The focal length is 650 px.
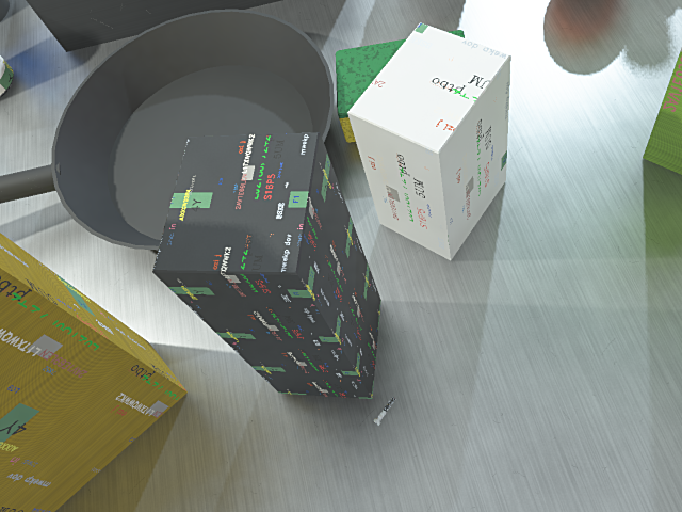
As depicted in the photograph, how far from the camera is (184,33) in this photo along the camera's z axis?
58.5 centimetres

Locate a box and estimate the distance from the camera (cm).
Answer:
(435, 137), 35.8 cm

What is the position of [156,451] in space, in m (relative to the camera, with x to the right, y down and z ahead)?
(-0.128, 0.135, 0.448)

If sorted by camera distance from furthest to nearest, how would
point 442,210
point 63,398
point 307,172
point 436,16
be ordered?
point 436,16, point 442,210, point 63,398, point 307,172

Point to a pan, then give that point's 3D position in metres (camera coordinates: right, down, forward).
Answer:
(168, 104), at (-0.157, -0.139, 0.591)

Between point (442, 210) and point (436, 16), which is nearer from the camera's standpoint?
point (442, 210)

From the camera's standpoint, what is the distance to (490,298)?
0.45m

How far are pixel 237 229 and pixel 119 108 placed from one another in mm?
366

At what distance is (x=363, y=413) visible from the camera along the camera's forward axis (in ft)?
1.41

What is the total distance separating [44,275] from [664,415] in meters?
0.37

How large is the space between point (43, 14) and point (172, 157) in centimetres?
20.6

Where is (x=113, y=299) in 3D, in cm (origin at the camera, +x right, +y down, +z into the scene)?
(-18.0, 3.4, 51.2)

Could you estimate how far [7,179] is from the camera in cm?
52.3

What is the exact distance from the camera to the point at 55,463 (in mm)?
407

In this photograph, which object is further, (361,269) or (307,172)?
(361,269)

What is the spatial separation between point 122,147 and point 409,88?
1.015ft

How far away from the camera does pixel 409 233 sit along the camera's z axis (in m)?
0.47

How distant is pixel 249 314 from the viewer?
31.2cm

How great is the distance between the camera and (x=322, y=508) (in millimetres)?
409
